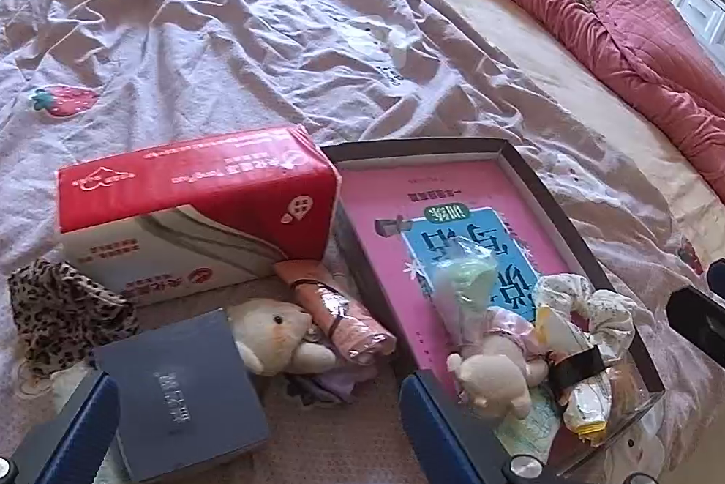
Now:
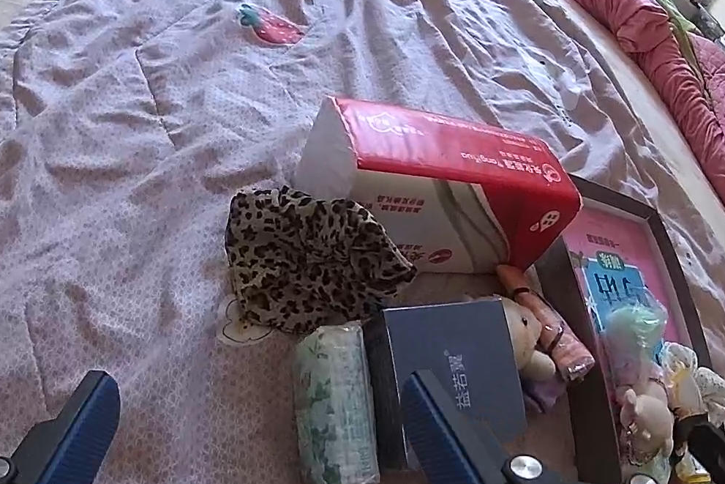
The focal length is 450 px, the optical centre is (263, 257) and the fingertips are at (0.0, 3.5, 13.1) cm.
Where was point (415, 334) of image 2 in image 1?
[127, 362]
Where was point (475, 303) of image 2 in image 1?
[199, 318]
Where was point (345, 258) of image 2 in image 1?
[80, 309]
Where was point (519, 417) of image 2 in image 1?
[253, 420]
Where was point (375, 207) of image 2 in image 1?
[93, 259]
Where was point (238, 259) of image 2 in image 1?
[22, 328]
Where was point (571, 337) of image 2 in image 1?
[356, 317]
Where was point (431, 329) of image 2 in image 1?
[142, 354]
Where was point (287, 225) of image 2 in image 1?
[42, 292]
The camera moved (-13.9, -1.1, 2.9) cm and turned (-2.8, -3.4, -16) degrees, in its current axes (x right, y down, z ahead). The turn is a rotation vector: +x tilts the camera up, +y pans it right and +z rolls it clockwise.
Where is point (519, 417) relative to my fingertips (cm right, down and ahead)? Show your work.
Same point in image 1: (253, 420)
Lens distortion: too large to triangulate
Depth: about 18.8 cm
Right of the camera: about 12.7 cm
Down from the camera: about 8.0 cm
From the fingertips = (right, down, depth) - fingertips = (12.7, 8.0, 18.8) - (0.0, 3.5, 13.1) = (12.7, 4.5, 5.7) cm
If I closed now, would that point be between the fingertips? no
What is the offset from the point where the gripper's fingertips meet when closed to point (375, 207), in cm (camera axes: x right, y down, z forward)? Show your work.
Same point in image 1: (93, 259)
Lens distortion: small
Corrected for the turn = (93, 259) rotated by (2.8, 3.4, 16) degrees = (131, 195)
Disparity in x = 131 - 375 = -244 px
Pixels from centre = 131 - 263 = -132 px
Depth = (focal length * move right - pixels from centre * move ahead) / disparity = (450 * (-13.9) - (-132) * 2.9) / (-244) = (-6255 - (-382.8)) / (-244) = -5872.2 / (-244) = 24.1 cm
Right of the camera: about 6.2 cm
Down from the camera: about -2.7 cm
From the fingertips = (right, down, depth) - fingertips = (6.2, -2.7, 24.1) - (0.0, 3.5, 13.1) = (6.2, -6.2, 11.0) cm
If I closed now, would that point be between the fingertips? no
